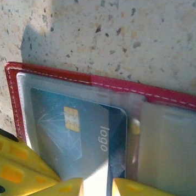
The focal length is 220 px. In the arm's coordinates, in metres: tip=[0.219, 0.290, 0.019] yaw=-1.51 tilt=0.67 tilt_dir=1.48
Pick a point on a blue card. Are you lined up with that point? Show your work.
Blue card: pixel (78, 134)
Where the gripper would land if lowered straight down: (106, 182)
Offset right in the picture ≈ -0.016 m
Offset up in the picture ≈ 0.020 m
Picture right, in the arm's axes = (cos(yaw), sin(yaw)) = (cos(-1.51), sin(-1.51)) = (0.061, -0.998)
Picture up, in the arm's axes = (-sin(yaw), cos(yaw)) = (0.998, 0.061)
Move = offset right · picture right + offset up · picture up = -0.016 · (0.061, -0.998) + 0.020 · (0.998, 0.061) = (0.019, 0.017) m
Goal = tip + move = (0.219, 0.290) + (0.019, 0.017) = (0.238, 0.307) m
Length of the move = √(0.019² + 0.017²) = 0.025 m
Lined up (within 0.02 m)? 0.025 ≥ 0.02, so no
